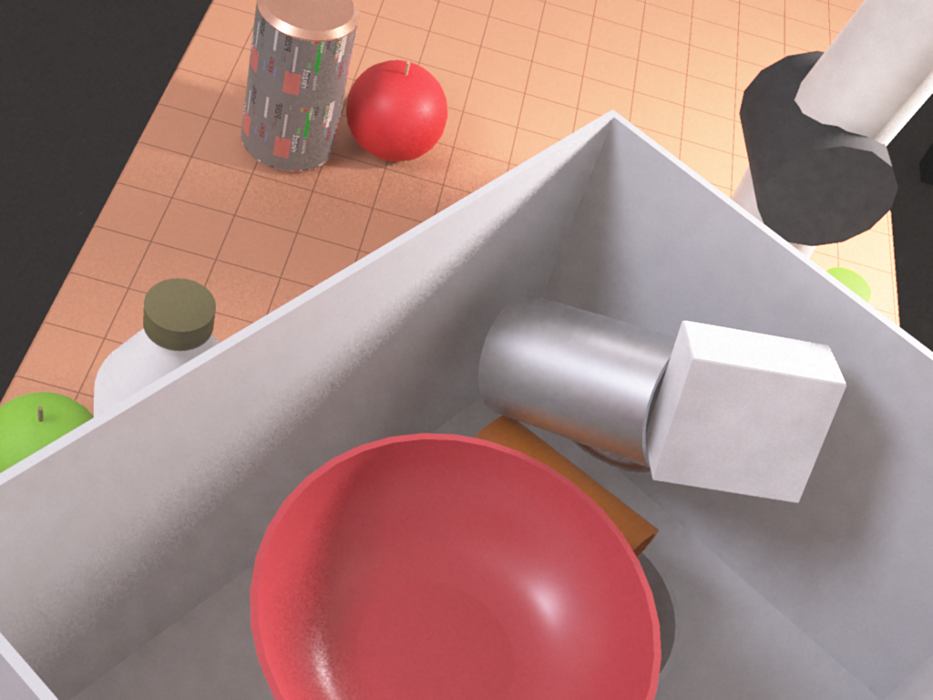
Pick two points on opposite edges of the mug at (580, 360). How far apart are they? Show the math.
True size ≈ 6.4 cm
Edges: (559, 435), (594, 313)
Size in pixels = √((594 - 559)² + (435 - 313)²) = 127 px
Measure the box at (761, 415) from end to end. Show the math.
True size ≈ 8.0 cm
Edges: (657, 398), (829, 427)
Size in pixels = √((829 - 657)² + (427 - 398)²) = 174 px
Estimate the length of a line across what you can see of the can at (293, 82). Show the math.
True size ≈ 6.5 cm
Edges: (247, 77), (345, 89)
Size in pixels = √((345 - 247)² + (89 - 77)²) = 99 px
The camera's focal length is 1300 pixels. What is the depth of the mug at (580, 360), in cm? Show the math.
Depth = focal length × true size / size in pixels = 1300 × 6.4 / 127 = 65.5 cm
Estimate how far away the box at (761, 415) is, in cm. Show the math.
Depth = focal length × true size / size in pixels = 1300 × 8.0 / 174 = 59.8 cm
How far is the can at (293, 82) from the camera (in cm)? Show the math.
Depth = focal length × true size / size in pixels = 1300 × 6.5 / 99 = 85.4 cm
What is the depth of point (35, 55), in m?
2.210
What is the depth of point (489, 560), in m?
0.577
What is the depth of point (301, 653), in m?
0.521
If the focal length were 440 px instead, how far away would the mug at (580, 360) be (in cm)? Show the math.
Depth = focal length × true size / size in pixels = 440 × 6.4 / 127 = 22.2 cm
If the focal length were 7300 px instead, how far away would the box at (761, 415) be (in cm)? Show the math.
Depth = focal length × true size / size in pixels = 7300 × 8.0 / 174 = 335.6 cm
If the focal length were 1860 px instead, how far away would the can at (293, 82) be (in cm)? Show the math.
Depth = focal length × true size / size in pixels = 1860 × 6.5 / 99 = 122.1 cm
